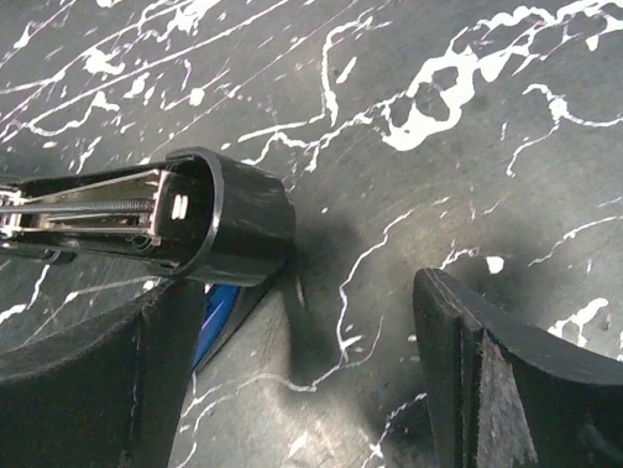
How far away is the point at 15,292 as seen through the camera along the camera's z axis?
0.734 feet

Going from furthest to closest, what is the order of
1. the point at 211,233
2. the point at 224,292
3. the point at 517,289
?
1. the point at 224,292
2. the point at 517,289
3. the point at 211,233

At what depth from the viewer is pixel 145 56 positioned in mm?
215

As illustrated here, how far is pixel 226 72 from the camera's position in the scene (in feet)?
0.66

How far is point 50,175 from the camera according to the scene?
0.22m

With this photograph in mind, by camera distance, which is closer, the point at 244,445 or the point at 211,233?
the point at 211,233

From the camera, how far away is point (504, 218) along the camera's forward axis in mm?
163

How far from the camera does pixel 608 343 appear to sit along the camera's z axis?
150 mm

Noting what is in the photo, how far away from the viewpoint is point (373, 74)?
18.2 centimetres

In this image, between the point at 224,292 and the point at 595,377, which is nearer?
the point at 595,377

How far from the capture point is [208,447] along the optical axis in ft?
0.62

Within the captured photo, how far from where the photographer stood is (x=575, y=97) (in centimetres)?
16.0

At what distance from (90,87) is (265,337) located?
13.8cm

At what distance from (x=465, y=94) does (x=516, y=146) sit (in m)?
0.03

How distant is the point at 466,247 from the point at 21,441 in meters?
0.14

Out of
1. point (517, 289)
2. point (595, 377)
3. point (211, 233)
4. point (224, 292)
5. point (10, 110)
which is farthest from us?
point (10, 110)

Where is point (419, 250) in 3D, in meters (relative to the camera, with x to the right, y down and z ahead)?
(0.038, 0.006, 0.171)

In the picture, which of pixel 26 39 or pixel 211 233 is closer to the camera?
pixel 211 233

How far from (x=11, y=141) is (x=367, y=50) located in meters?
0.17

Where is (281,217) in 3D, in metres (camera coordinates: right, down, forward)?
(-0.009, -0.005, 0.146)

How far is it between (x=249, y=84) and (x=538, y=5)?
4.44 inches

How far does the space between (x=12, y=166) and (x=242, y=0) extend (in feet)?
0.43

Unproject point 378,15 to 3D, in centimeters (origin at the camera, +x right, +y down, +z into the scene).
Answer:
(2.6, -8.4, 18.4)
